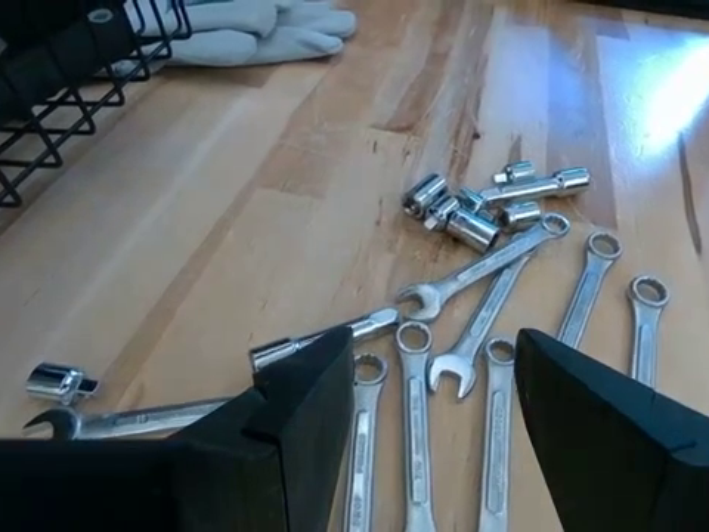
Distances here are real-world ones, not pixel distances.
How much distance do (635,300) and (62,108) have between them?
1.299 ft

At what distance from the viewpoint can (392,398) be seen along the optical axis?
0.212m

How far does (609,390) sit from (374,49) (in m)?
0.416

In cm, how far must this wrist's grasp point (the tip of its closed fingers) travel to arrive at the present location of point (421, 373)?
11.2

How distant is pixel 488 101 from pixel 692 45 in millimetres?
253

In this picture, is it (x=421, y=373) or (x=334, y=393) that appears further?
(x=421, y=373)

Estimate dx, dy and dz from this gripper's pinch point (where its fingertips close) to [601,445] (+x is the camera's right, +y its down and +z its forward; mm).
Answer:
(20, 6, -41)

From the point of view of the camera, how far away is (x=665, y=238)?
277 millimetres

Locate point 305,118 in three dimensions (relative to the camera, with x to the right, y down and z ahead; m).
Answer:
(-0.036, -0.108, 0.354)

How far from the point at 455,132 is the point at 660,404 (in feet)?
0.998

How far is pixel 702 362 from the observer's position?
0.731 ft

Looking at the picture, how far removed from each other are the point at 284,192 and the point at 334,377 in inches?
8.87

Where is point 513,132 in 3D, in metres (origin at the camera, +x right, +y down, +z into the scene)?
(0.117, -0.098, 0.347)

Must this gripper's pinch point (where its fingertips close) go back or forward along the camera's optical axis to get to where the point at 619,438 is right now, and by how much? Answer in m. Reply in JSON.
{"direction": "back", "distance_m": 0.045}

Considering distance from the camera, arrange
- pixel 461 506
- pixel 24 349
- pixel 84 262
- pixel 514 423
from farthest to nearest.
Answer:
pixel 84 262, pixel 24 349, pixel 514 423, pixel 461 506

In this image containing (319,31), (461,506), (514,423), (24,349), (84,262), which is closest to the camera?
(461,506)

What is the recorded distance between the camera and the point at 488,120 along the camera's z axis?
357mm

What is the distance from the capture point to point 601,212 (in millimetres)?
292

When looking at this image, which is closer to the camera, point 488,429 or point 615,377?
point 615,377

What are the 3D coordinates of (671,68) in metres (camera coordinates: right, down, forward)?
(0.288, -0.179, 0.417)

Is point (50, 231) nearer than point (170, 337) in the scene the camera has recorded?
No

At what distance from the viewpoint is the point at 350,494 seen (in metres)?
0.184

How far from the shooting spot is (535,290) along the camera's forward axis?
9.91 inches

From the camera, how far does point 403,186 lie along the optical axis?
30.5 centimetres

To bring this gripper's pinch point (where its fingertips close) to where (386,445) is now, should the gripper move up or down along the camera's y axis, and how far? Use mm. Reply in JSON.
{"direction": "down", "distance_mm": 55}

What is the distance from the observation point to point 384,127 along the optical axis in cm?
34.9

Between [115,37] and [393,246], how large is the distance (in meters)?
0.204
